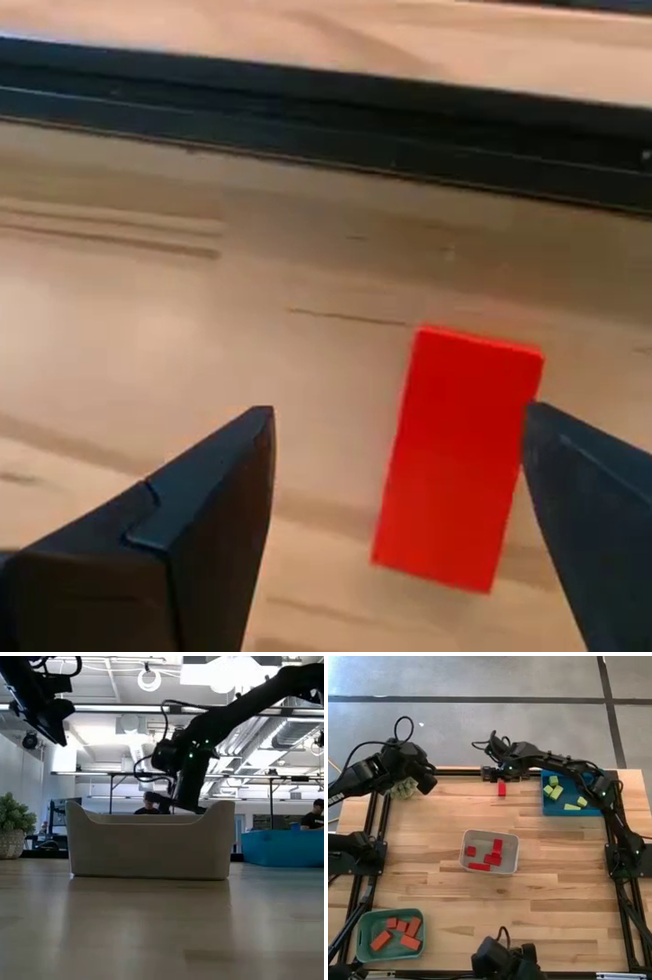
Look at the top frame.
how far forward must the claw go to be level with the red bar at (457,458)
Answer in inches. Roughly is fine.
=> About 1 inch, forward only.
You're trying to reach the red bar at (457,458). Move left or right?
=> Right for the red bar at (457,458).
